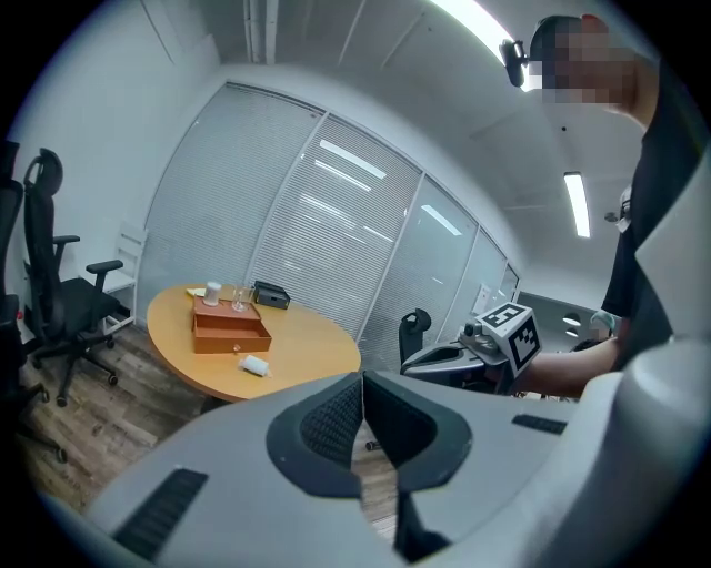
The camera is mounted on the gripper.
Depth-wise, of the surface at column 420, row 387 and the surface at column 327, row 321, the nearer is the surface at column 420, row 387.
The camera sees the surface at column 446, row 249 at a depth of 174.3 cm.
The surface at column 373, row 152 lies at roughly 129.0 cm from the camera.
